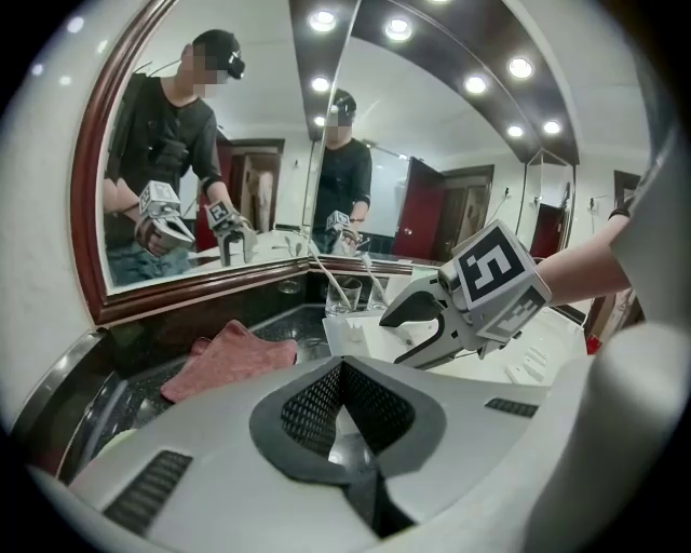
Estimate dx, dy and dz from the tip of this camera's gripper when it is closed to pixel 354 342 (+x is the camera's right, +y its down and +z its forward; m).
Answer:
(0.014, 0.054, 0.128)

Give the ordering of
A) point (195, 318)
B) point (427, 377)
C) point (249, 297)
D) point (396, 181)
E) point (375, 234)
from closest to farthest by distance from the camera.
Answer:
1. point (427, 377)
2. point (195, 318)
3. point (249, 297)
4. point (396, 181)
5. point (375, 234)

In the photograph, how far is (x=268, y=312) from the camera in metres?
0.322

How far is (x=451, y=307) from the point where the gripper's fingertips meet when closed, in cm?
12.4

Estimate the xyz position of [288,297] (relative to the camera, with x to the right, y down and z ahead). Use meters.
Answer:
(-0.118, 0.056, 0.360)

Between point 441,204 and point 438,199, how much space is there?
0.275 ft

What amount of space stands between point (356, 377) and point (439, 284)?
0.160 m

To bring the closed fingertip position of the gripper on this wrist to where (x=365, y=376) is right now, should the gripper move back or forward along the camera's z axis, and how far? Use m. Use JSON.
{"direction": "back", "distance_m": 0.031}

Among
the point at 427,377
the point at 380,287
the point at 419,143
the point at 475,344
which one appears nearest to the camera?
the point at 427,377

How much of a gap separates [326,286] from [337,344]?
178 millimetres

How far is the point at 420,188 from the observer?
1633mm

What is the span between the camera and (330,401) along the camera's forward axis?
0.082 metres

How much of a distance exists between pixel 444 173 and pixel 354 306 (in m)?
2.343

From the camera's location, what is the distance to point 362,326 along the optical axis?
0.840 feet

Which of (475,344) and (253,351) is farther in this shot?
(253,351)

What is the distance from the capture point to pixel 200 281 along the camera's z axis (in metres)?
0.192

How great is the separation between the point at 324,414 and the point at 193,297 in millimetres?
234

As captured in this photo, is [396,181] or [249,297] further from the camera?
[396,181]

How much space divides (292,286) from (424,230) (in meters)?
1.996

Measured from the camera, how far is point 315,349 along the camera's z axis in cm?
28.0

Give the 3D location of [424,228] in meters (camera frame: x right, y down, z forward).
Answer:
(1.053, -0.560, 1.864)

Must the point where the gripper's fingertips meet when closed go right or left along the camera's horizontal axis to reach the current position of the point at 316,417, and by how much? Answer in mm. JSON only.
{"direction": "left", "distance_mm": 20}

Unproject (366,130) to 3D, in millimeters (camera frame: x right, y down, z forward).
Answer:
(295, -1618, 1480)

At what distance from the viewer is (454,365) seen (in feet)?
0.714

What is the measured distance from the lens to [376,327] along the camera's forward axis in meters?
0.254

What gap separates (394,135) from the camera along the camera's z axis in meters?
1.470

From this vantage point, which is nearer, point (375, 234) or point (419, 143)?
point (419, 143)
